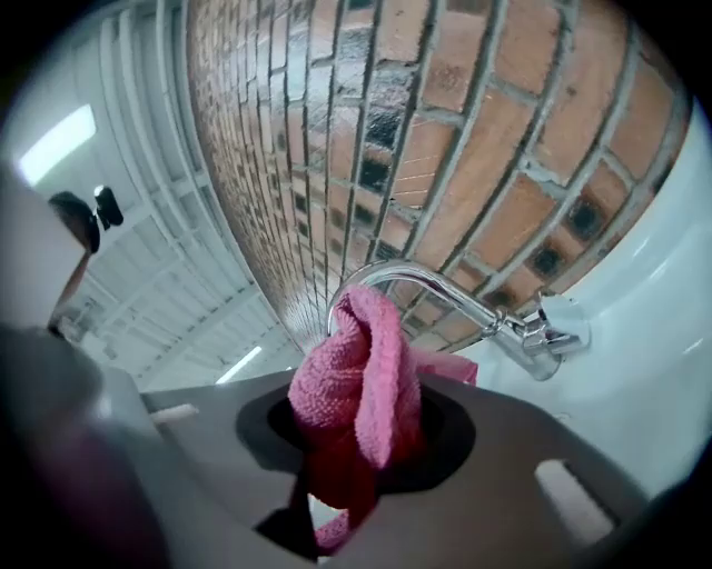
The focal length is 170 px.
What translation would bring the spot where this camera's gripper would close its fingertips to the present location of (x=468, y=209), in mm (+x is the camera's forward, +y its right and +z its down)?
(56, 132, -135)

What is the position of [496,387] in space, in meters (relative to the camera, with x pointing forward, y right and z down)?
(0.190, 0.213, 0.163)

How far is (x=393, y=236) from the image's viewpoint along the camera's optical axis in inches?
10.11

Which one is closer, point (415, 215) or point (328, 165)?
point (415, 215)

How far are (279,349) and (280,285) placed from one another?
384.0cm

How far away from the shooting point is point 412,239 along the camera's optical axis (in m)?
0.238

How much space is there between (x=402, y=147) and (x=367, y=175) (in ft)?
0.216

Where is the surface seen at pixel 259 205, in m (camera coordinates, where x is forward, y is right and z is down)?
(0.519, -0.351, -0.274)

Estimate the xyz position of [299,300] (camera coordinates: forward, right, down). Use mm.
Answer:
(913, -328, 106)

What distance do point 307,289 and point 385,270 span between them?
0.590m

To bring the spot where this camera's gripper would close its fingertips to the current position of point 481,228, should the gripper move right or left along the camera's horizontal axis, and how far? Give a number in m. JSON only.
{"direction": "right", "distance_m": 0.149}

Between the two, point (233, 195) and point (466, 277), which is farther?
point (233, 195)

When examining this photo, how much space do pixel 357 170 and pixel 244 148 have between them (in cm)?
44.0

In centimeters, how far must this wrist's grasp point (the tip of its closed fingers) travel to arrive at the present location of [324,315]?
67.5

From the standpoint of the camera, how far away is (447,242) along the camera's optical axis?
20.3cm

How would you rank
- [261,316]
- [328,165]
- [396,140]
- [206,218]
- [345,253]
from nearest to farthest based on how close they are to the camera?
[396,140], [328,165], [345,253], [206,218], [261,316]

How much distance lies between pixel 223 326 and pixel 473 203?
11.338 ft

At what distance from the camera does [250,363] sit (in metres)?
3.455

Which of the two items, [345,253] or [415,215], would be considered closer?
[415,215]

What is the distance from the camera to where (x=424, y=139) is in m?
0.143

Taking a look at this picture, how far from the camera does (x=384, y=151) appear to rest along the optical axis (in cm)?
17.9

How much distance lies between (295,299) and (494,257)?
3.205 feet

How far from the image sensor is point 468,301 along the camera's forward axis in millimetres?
152

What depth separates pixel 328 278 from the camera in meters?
0.497

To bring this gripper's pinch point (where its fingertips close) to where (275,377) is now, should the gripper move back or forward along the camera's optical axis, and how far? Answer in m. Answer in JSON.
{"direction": "back", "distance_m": 0.028}

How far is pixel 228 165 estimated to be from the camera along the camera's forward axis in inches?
20.03

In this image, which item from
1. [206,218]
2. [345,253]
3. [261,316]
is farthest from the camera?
[261,316]
